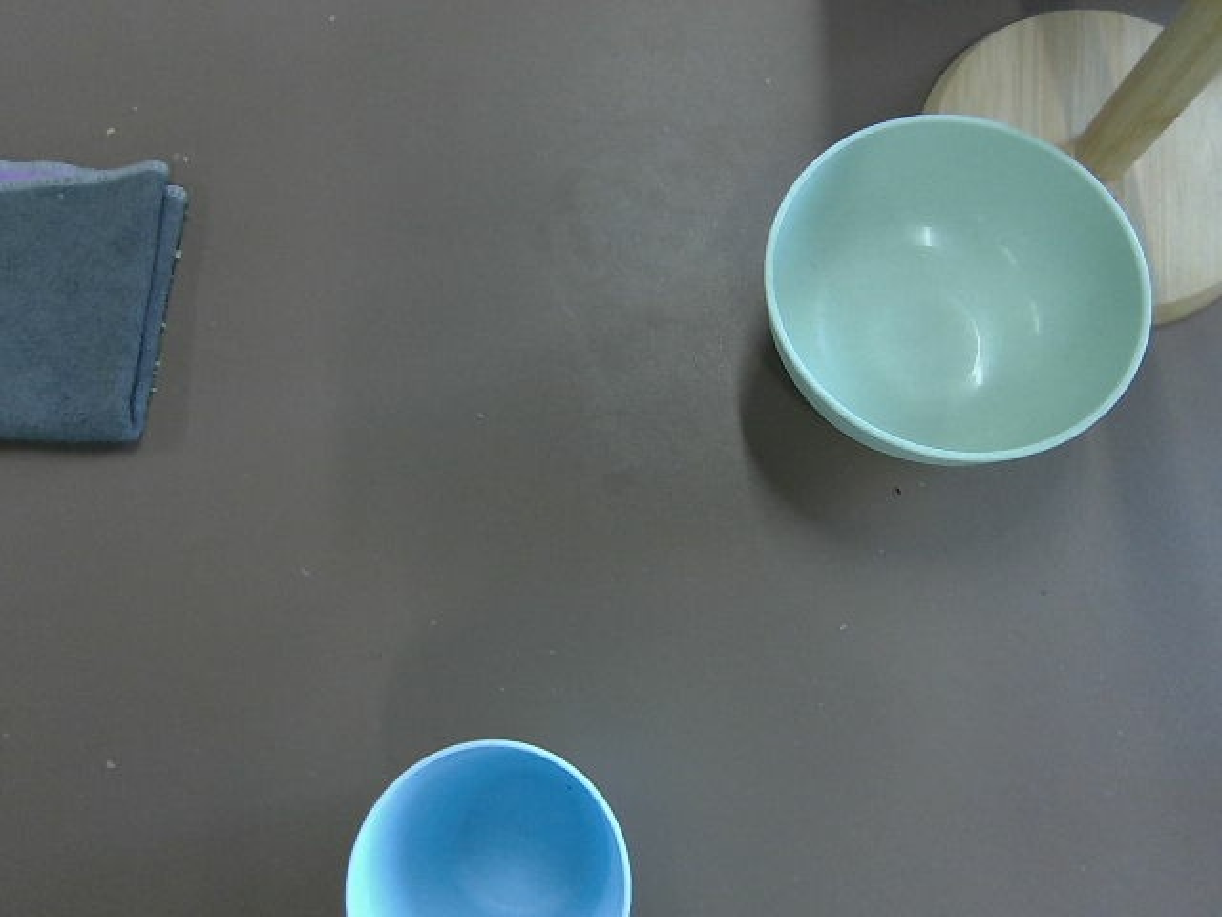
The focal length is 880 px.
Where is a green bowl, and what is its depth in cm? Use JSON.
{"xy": [957, 277], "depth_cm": 35.9}
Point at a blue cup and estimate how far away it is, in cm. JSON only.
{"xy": [489, 830], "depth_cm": 31.8}
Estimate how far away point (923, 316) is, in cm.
36.0
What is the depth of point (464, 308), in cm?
37.5
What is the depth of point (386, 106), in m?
0.403
